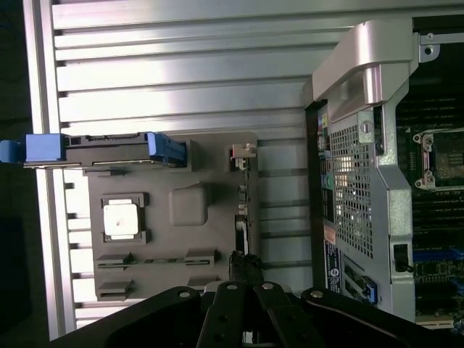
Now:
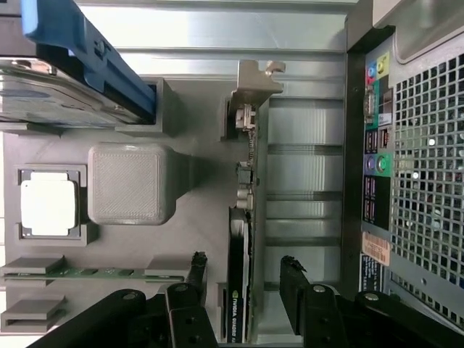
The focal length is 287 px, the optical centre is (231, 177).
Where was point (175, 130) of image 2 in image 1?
[198, 167]
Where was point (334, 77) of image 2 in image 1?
[299, 123]
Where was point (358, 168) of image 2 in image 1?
[317, 184]
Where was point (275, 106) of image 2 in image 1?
[262, 146]
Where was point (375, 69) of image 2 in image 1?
[321, 122]
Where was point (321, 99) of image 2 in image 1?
[292, 138]
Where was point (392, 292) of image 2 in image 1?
[345, 263]
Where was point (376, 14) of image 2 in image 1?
[315, 93]
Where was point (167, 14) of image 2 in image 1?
[187, 91]
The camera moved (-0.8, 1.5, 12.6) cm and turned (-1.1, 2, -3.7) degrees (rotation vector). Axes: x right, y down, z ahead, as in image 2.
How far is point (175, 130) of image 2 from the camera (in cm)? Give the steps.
In image 1: (198, 167)
Lens distortion: small
Corrected for the turn = (198, 167) rotated by (1.1, -2, 3.7) degrees = (189, 159)
Disparity in y = 159 − 130 = 29 px
Pixels from centre = 159 − 177 = -18 px
Depth = (focal length × move down − pixels from centre × move ahead) ÷ disparity = (287 × 1.5 − (-18) × 12.6) ÷ 29 = (430.5 − (-226.8)) ÷ 29 = 657.3 ÷ 29 = 22.7 cm
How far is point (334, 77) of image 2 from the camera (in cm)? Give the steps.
In image 1: (299, 123)
Lens distortion: small
Corrected for the turn = (299, 123) rotated by (1.1, -2, 3.7) degrees = (292, 122)
Disparity in y = 122 − 77 = 45 px
Pixels from centre = 122 − 177 = -55 px
Depth = (focal length × move down − pixels from centre × move ahead) ÷ disparity = (287 × 1.5 − (-55) × 12.6) ÷ 45 = (430.5 − (-693)) ÷ 45 = 1123.5 ÷ 45 = 25.0 cm
